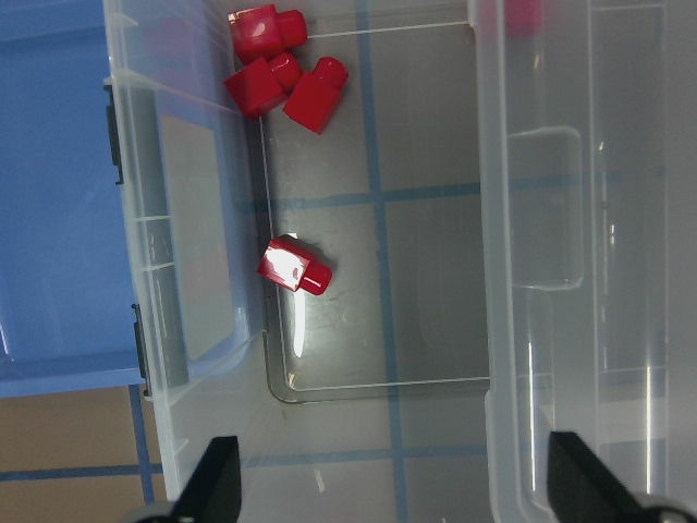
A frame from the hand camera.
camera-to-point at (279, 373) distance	45.6 cm
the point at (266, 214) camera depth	43.8 cm
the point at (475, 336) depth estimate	44.2 cm
